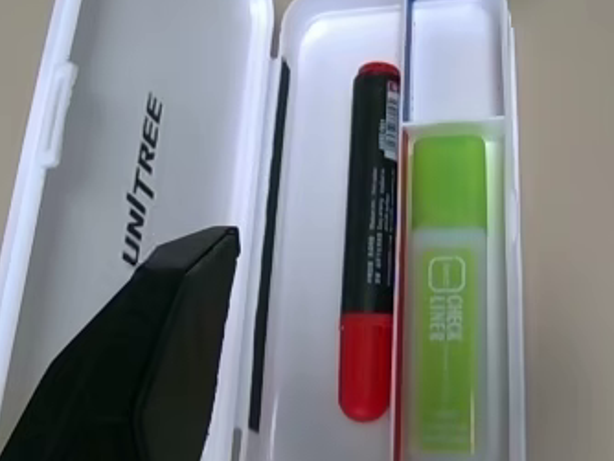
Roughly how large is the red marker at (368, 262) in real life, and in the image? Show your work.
Physical size ≈ 12.3 cm
Endpoints: (363, 421), (375, 63)
Size in pixels = √((375 - 363)² + (421 - 63)²) = 358 px
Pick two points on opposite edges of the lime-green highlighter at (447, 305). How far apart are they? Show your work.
Physical size ≈ 2.4 cm
Endpoints: (409, 305), (486, 305)
Size in pixels = 486 - 409 = 77 px
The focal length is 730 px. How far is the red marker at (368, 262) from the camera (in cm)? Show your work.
Distance = focal length · physical size / size in pixels = 730 · 12.3 / 358 = 25.1 cm
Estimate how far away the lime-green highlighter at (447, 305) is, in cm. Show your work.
Distance = focal length · physical size / size in pixels = 730 · 2.4 / 77 = 22.8 cm
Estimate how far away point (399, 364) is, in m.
0.23
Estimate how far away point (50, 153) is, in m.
0.18
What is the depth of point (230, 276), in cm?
11.8
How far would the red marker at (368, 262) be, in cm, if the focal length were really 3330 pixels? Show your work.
Distance = focal length · physical size / size in pixels = 3330 · 12.3 / 358 = 114.4 cm
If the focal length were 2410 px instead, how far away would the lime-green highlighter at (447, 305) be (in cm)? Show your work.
Distance = focal length · physical size / size in pixels = 2410 · 2.4 / 77 = 75.1 cm
